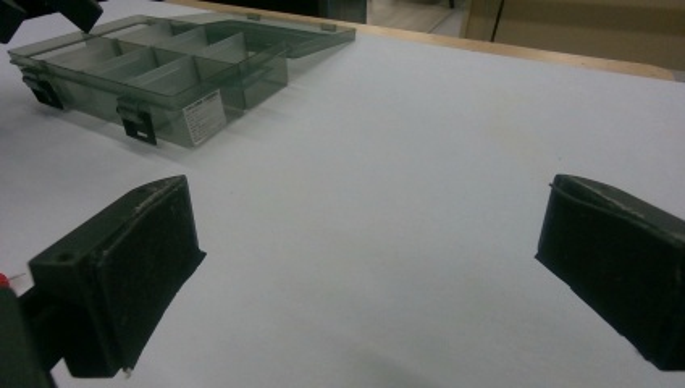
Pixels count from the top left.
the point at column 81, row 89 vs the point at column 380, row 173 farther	The point at column 81, row 89
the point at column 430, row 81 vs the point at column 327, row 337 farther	The point at column 430, row 81
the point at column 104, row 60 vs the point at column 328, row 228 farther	The point at column 104, row 60
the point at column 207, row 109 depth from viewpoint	9.8 inches
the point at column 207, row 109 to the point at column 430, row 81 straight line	8.0 inches
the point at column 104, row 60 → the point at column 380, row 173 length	10.7 inches
